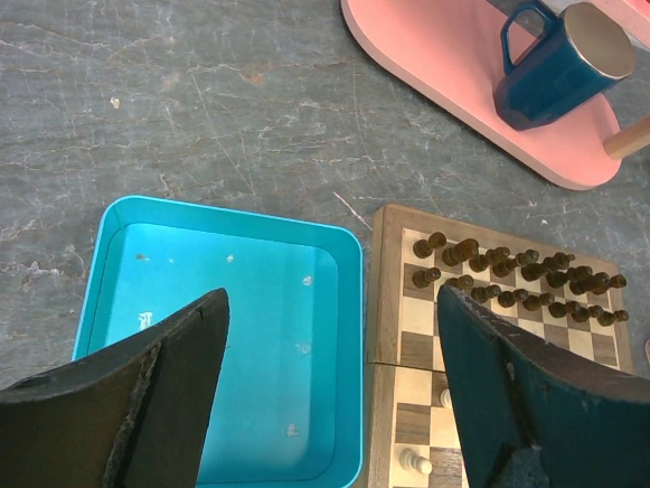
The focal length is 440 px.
Operator: Could you estimate how much farther the dark chessmen @ (502,270) is from the camera than the point at (52,280), in centimetres?
Robot: 9.0 cm
Operator: which is nearer, the point at (392,169) or the point at (330,443)
Robot: the point at (330,443)
Operator: Which is nearer to us in this shot, the point at (99,393) or the navy mug @ (556,69)?
Robot: the point at (99,393)
Operator: What depth does the camera see the point at (374,212) at, in centimetres?
Robot: 41.9 cm
